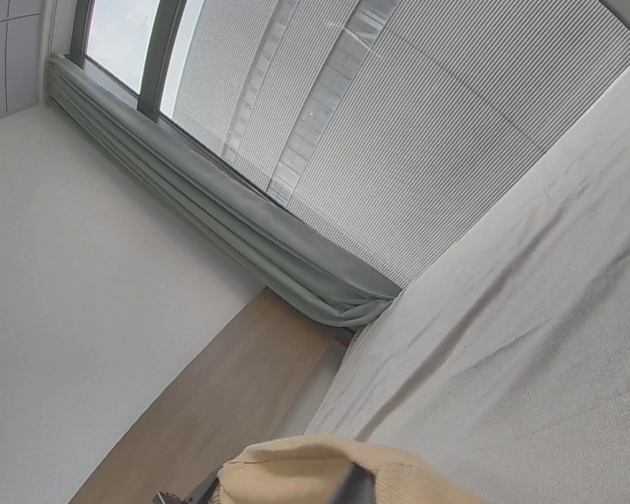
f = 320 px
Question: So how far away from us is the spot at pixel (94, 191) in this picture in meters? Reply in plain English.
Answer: I'd say 1.56 metres.

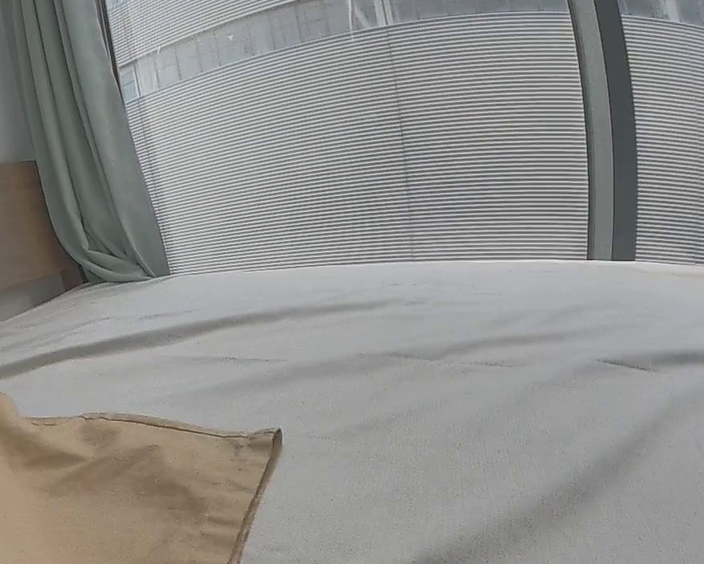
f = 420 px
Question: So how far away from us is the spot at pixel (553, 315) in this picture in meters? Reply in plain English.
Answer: I'd say 0.56 metres.

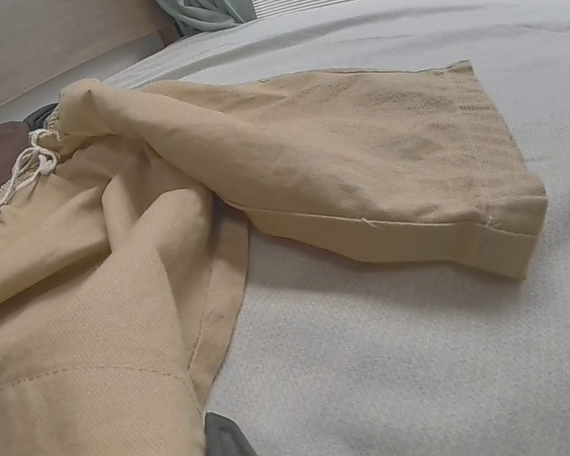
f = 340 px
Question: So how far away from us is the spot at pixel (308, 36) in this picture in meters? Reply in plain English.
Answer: I'd say 0.51 metres.

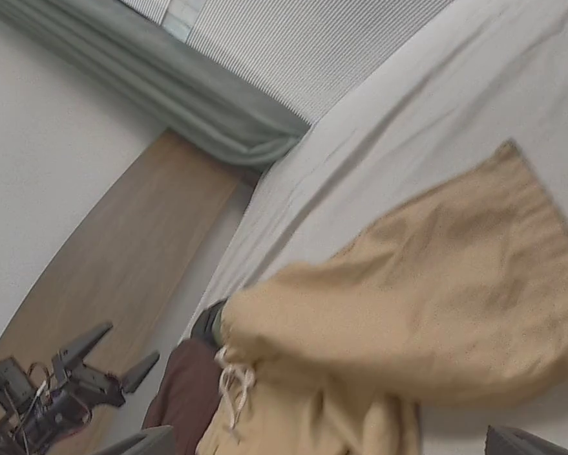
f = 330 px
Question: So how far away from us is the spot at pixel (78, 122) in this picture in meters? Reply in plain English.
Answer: I'd say 1.26 metres.

